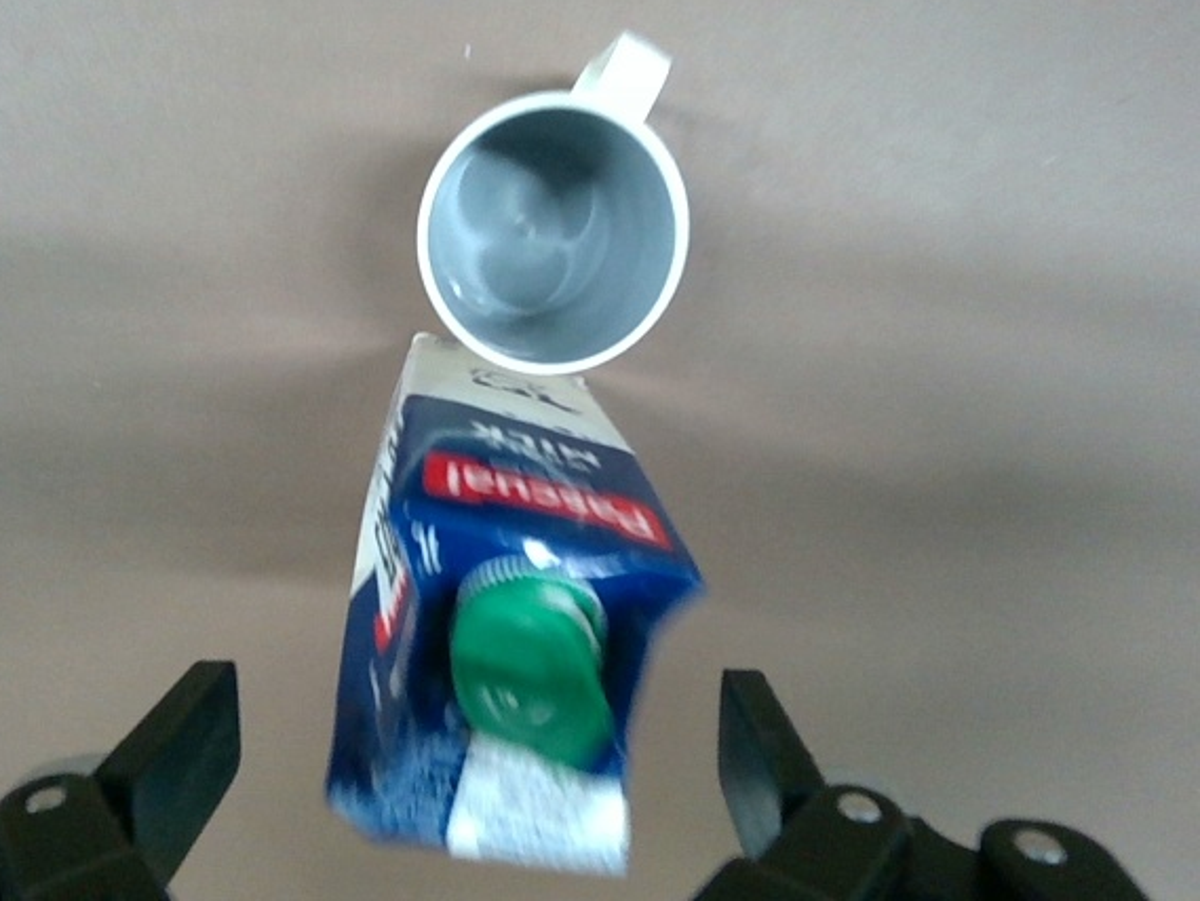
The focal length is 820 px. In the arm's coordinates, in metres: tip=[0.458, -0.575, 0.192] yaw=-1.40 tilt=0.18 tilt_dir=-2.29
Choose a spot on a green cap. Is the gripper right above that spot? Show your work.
Green cap: pixel (530, 665)
Where the gripper would land: (480, 712)
Error right in the picture ~ 0.010 m
Error up in the picture ~ 0.017 m
Picture right, in the arm's axes = (cos(yaw), sin(yaw)) = (cos(-1.40), sin(-1.40)) = (0.170, -0.985)
Picture up, in the arm's axes = (-sin(yaw), cos(yaw)) = (0.985, 0.170)
Move = error right * picture right + error up * picture up = 0.010 * (0.170, -0.985) + 0.017 * (0.985, 0.170) = (0.018, -0.007) m
Target = tip + move = (0.458, -0.575) + (0.018, -0.007) = (0.476, -0.582) m
Length of the move = sqrt(0.018**2 + (-0.007)**2) = 0.019 m
Lined up (within 0.02 m)? 0.019 < 0.02, so yes
